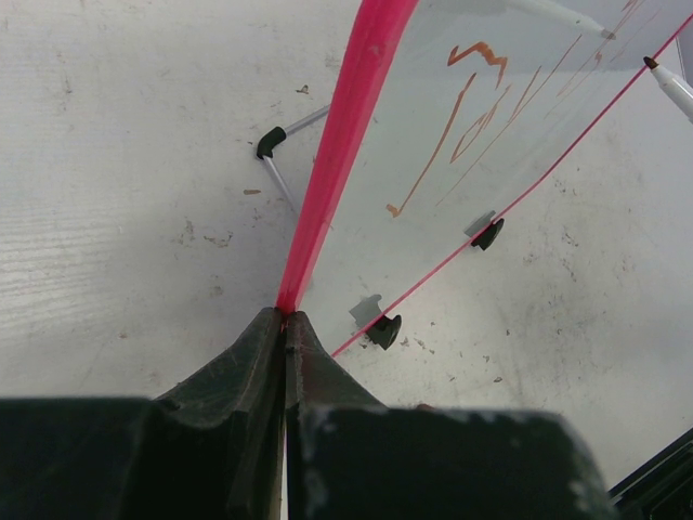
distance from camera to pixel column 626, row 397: 552 mm
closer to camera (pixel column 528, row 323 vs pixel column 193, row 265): pixel column 193, row 265
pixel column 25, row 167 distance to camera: 242 mm
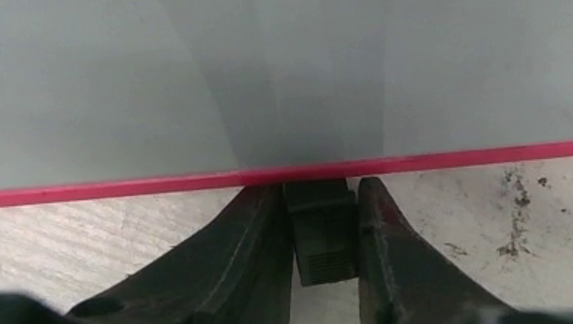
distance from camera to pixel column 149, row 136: 148 mm
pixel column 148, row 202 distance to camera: 155 mm
